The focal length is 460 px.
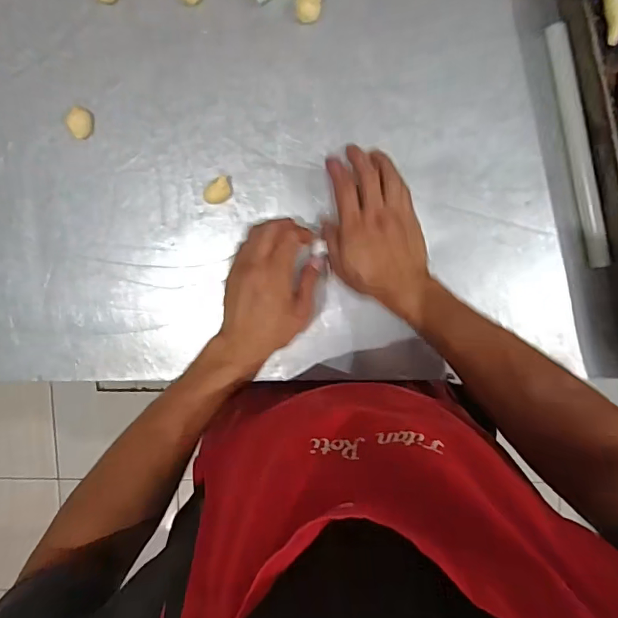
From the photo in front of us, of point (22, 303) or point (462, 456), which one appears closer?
point (462, 456)

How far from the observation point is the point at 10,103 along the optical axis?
532 mm

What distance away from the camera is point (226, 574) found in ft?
0.771

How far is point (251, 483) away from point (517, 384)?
25.5 centimetres

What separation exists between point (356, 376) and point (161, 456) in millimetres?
283

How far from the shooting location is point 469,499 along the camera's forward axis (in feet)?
0.874

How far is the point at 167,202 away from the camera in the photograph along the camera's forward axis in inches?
21.78

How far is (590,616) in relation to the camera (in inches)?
7.59

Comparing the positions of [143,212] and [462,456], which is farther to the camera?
[143,212]

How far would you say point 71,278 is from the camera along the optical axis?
0.559 m

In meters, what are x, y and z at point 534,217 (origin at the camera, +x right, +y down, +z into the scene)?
(0.260, -0.106, 0.560)

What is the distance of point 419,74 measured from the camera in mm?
540

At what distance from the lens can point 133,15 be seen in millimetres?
526

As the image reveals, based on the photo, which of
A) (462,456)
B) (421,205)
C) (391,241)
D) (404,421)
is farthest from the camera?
(421,205)

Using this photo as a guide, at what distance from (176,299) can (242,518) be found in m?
0.350

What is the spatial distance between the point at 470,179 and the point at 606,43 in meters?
0.201

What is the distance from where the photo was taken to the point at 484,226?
1.853 feet

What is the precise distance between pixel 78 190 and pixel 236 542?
47.1cm

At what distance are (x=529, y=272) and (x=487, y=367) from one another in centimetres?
18.4

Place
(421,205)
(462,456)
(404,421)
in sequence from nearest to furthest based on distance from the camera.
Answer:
(462,456), (404,421), (421,205)

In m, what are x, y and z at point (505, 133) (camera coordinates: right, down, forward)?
(0.221, -0.199, 0.545)

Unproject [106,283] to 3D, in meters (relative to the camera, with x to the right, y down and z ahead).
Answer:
(-0.254, -0.031, 0.558)

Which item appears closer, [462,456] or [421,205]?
[462,456]
